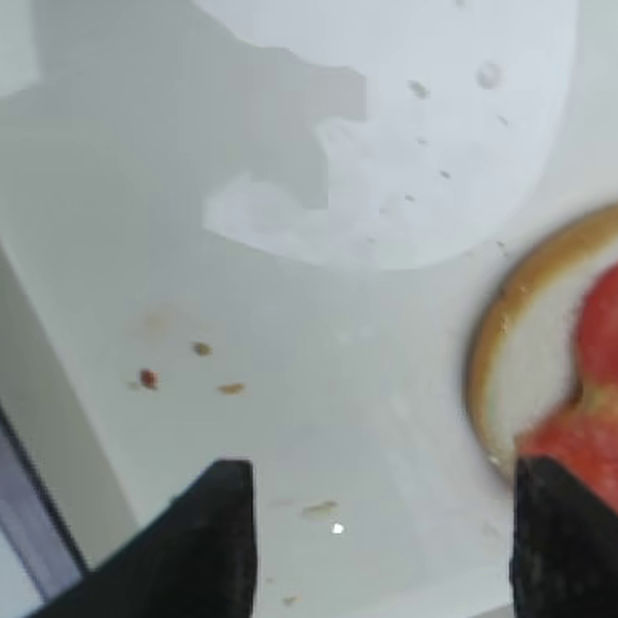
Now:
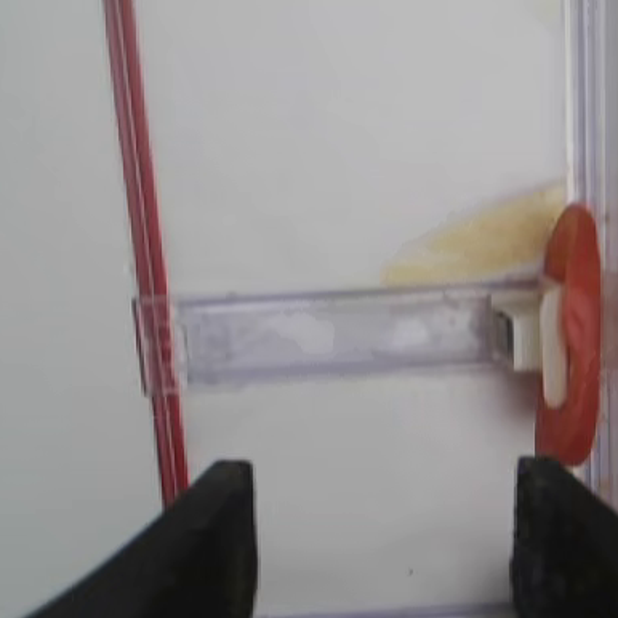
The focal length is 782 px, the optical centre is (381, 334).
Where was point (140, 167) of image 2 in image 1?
out of view
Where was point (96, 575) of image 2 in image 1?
on the gripper
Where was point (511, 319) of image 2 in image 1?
out of view
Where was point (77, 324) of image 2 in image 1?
out of view
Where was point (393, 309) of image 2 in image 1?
out of view
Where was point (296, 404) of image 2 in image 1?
out of view
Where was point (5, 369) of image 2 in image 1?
out of view
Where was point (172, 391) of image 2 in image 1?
out of view
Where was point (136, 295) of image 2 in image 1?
out of view
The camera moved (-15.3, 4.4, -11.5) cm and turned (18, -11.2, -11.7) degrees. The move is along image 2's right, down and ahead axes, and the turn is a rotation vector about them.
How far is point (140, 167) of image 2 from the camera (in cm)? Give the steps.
Same point in image 1: out of view, so can't triangulate
Estimated depth ≈ 29.2 cm
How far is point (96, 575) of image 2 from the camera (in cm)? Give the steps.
Same point in image 1: it moves with the camera, so can't triangulate
Estimated depth ≈ 8.4 cm
